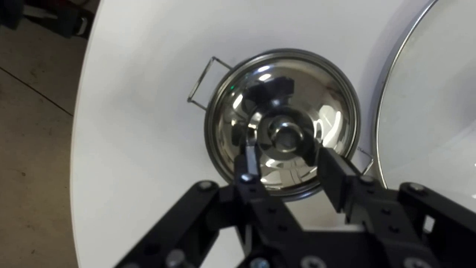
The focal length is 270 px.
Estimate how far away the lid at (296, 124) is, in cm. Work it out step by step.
Actual size ≈ 10.3 cm
Edges: (210, 99), (356, 142)
Apparent size = √((356 - 210)² + (142 - 99)²) = 152 px
Depth = focal length · actual size / apparent size = 270 · 10.3 / 152 = 18.3 cm
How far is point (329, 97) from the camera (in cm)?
17.7
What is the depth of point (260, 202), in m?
0.10
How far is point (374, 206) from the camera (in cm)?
10.0
